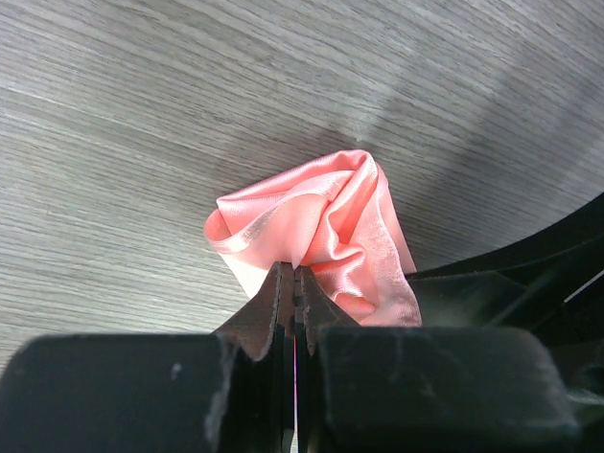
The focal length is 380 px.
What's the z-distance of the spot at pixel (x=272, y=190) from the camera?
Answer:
About 0.148 metres.
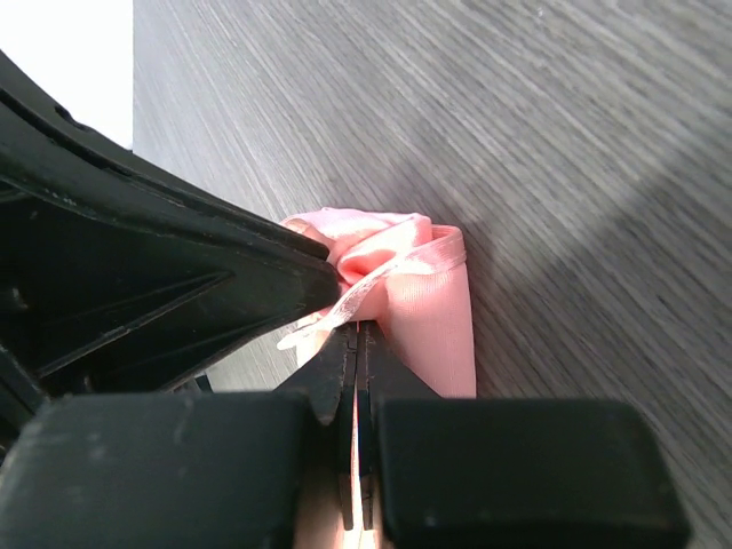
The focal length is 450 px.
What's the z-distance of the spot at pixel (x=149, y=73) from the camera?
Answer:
About 0.389 metres.
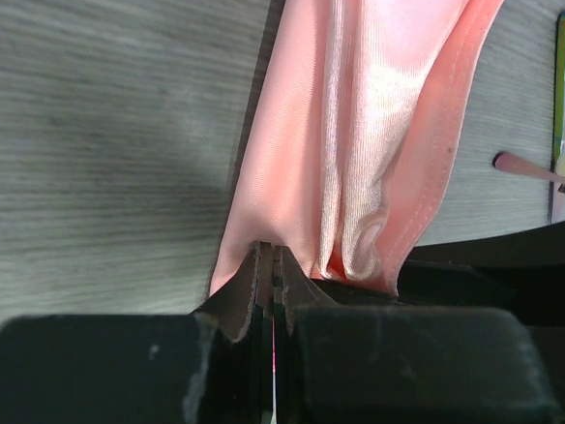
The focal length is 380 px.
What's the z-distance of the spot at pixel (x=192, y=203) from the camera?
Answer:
About 0.128 metres.
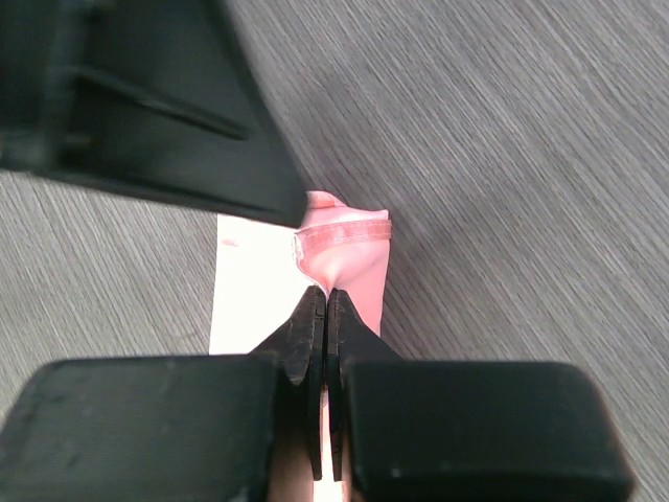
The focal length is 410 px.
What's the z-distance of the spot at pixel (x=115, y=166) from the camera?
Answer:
About 0.102 metres.
